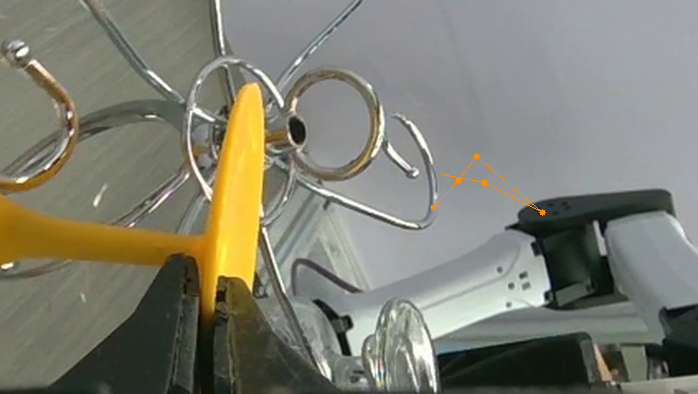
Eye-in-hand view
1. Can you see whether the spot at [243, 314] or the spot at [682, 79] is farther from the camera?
spot at [682, 79]
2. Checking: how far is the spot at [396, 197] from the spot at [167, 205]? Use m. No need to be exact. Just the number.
0.34
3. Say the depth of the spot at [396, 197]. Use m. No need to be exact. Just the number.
0.91
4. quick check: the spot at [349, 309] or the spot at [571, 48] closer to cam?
spot at [349, 309]
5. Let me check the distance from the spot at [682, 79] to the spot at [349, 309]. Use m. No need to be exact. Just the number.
0.40
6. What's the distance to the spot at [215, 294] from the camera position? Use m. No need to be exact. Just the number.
0.12
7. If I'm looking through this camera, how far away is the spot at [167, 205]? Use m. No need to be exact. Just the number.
0.67
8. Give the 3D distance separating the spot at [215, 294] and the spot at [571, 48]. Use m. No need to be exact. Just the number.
0.69
